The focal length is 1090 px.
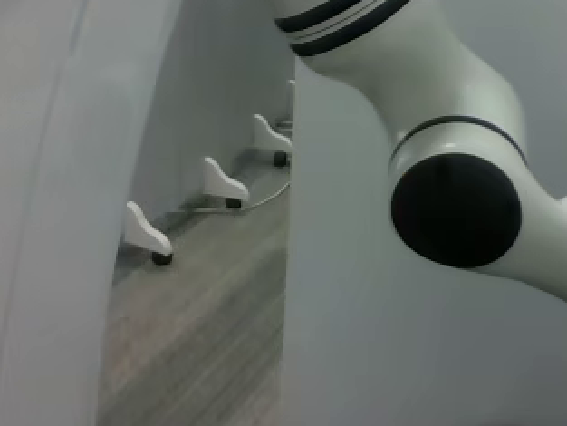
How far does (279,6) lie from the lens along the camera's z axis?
489 mm

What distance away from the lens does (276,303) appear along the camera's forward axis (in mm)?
2130

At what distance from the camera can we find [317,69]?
0.504m

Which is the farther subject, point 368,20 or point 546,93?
point 546,93

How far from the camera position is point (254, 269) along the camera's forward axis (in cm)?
224.4

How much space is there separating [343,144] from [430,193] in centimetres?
37.3

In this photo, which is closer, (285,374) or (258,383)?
(285,374)

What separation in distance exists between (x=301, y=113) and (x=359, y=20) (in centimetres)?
38.4

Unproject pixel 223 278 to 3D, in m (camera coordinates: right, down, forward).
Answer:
(-0.117, 0.129, 2.204)

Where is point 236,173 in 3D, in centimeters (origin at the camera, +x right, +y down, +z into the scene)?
(-11.2, -9.5, 263.4)

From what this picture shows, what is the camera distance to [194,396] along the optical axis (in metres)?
1.852

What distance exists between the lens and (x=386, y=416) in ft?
3.043

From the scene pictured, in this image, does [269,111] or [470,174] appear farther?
[269,111]

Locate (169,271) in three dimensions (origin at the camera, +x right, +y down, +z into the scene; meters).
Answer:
(-0.223, 0.114, 2.207)

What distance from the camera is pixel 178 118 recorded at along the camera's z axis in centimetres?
237.6

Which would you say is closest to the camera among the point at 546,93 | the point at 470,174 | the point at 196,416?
the point at 470,174

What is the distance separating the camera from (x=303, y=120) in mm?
867

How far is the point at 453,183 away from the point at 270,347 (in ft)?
5.068

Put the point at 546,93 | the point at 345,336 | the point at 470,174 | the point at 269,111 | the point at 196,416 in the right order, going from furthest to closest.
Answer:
1. the point at 269,111
2. the point at 196,416
3. the point at 345,336
4. the point at 546,93
5. the point at 470,174

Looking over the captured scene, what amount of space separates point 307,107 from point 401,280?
6.18 inches

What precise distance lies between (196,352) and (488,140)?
151.8 cm

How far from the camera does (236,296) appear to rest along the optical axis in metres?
2.145
